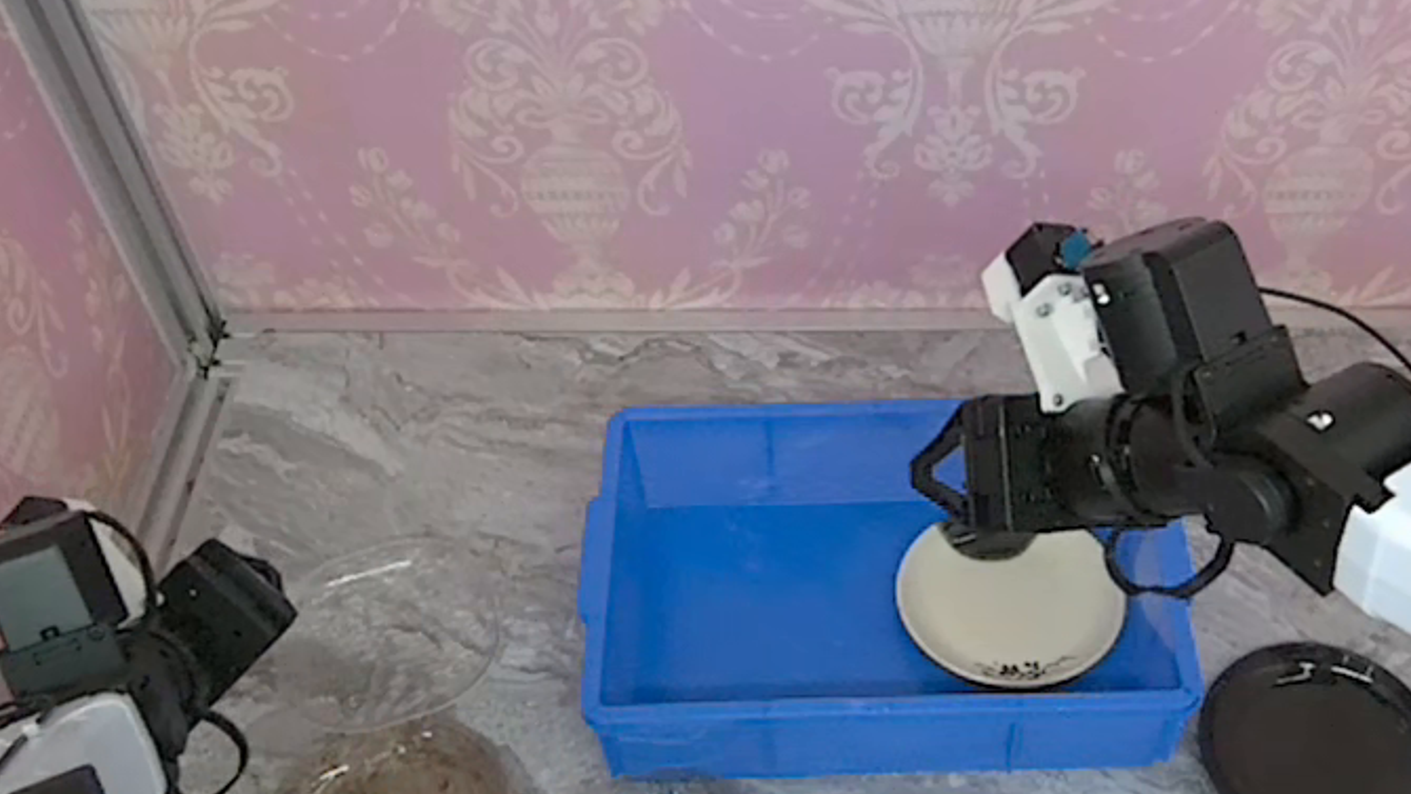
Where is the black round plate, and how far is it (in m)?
(1323, 750), 0.964 m
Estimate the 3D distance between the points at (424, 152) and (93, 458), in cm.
32.9
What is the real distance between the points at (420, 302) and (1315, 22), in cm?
71.7
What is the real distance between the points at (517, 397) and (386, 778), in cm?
32.6
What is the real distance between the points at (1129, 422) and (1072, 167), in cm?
49.8
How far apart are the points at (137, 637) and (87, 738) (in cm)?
19.6
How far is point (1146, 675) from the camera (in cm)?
100.6
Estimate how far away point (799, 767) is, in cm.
98.8
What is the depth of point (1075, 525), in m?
0.749
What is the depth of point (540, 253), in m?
1.224
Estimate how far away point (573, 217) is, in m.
1.199
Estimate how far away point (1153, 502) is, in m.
0.691
